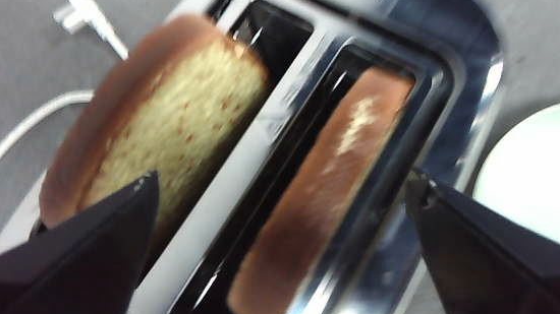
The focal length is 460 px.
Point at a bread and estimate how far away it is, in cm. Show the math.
Position in the image: (319, 203)
Edges: (290, 183), (345, 215)
Span in the image = √((345 − 290)² + (215 − 183)²) = 64 px
True span ≈ 2.1 cm
Distance = focal length × true span ÷ span in the image = 460 × 2.1 ÷ 64 = 15.1 cm
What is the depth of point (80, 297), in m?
0.09
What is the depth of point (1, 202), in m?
0.41
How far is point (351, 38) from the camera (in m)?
0.21
